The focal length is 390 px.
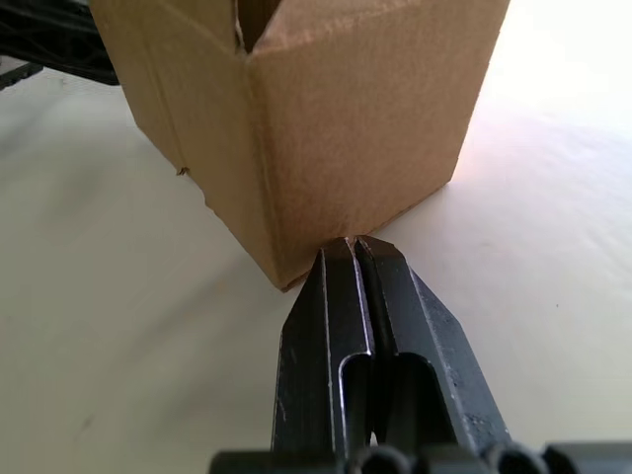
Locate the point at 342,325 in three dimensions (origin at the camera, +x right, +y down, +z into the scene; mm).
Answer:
(4, 14, 63)

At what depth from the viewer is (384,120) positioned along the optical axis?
82mm

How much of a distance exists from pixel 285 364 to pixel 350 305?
15mm

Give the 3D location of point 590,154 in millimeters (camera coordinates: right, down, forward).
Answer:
(100, -31, 140)

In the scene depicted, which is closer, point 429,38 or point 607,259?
point 429,38

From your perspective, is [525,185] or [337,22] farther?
[525,185]

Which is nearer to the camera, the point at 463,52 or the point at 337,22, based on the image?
the point at 337,22

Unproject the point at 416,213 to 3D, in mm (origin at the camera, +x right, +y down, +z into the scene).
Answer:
(32, -8, 126)

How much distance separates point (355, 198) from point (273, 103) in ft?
0.12

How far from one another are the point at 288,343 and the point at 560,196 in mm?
112

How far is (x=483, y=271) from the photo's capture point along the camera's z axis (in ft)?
0.37

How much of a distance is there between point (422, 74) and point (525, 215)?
2.69 inches

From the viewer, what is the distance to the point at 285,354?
63 mm

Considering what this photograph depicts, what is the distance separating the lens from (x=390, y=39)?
0.233 feet

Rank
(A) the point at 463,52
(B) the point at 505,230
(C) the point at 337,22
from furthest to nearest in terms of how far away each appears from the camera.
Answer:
(B) the point at 505,230, (A) the point at 463,52, (C) the point at 337,22

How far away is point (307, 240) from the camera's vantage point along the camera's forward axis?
91 millimetres

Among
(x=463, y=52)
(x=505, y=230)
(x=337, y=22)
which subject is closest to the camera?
(x=337, y=22)

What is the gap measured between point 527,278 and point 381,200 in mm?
49

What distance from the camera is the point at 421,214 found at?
0.13m

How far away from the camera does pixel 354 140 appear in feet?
0.26

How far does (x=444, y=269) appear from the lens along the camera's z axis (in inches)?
4.46

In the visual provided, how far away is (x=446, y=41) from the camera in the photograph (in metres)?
0.08

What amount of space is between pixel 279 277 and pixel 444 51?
64mm
